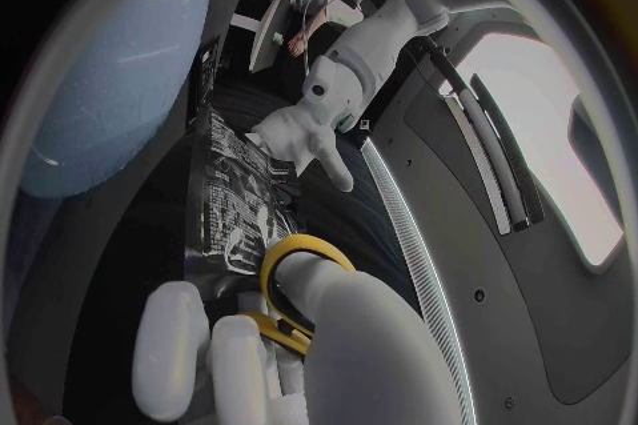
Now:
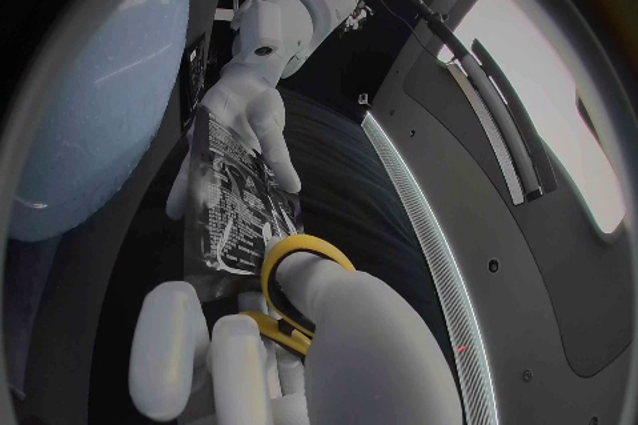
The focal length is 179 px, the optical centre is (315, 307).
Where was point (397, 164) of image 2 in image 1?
[392, 190]
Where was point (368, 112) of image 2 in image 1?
[368, 138]
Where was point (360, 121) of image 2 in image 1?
[359, 146]
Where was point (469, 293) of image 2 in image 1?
[454, 321]
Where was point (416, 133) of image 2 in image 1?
[412, 163]
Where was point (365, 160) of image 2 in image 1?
[361, 183]
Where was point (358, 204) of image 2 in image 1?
[351, 225]
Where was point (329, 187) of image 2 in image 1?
[324, 205]
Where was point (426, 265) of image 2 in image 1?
[414, 291]
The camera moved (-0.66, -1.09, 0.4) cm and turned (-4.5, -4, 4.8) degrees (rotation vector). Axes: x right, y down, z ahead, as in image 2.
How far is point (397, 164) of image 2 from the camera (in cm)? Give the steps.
Match in image 1: (392, 190)
Lens distortion: too large to triangulate
Depth ≈ 159.3 cm
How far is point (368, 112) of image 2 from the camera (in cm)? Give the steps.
Match in image 1: (368, 138)
Lens distortion: too large to triangulate
Depth ≈ 197.1 cm
